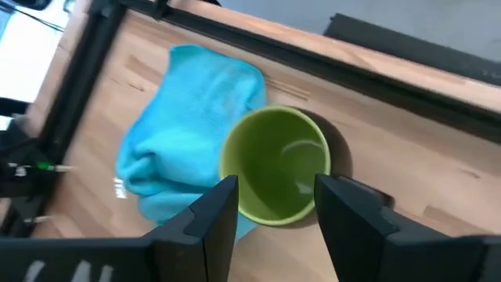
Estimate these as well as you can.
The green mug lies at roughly 10 in from the camera.
